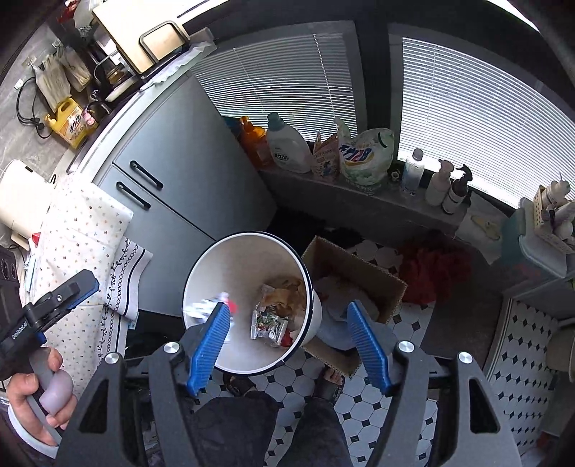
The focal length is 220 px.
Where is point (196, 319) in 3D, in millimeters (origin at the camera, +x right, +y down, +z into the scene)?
(-172, 139, 376)

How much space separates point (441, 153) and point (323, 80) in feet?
1.322

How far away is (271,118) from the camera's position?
0.620m

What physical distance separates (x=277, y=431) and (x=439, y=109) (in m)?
1.375

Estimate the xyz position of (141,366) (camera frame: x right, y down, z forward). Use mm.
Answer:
(-57, 47, 62)

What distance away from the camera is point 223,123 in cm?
61.7

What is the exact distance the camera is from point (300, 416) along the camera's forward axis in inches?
31.48

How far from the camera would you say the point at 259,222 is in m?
1.015

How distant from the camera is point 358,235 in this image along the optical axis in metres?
1.023

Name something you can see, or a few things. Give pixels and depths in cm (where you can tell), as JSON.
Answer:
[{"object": "yellow jug", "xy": [68, 122]}, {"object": "blurred white-and-red scrap", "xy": [212, 305]}, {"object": "white bottle", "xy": [287, 147], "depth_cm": 70.6}, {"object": "green-and-white bag", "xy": [366, 158], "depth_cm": 56.7}]

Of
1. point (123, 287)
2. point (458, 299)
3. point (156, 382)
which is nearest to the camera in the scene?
point (156, 382)

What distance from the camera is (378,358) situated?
0.070 m

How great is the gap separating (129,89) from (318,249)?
0.817 meters

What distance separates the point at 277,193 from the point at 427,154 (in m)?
0.665

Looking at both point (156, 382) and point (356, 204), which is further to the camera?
point (356, 204)

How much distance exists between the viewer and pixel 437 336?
73.9 cm

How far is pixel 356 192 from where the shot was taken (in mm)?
711

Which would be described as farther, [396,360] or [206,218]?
[206,218]
